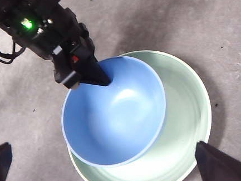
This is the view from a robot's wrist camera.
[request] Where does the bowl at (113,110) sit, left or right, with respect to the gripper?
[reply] right
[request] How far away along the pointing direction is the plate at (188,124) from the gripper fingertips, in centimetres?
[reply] 17.4 centimetres
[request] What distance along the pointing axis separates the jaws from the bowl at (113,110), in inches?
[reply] 8.7 inches
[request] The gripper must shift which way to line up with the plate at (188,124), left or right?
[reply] right
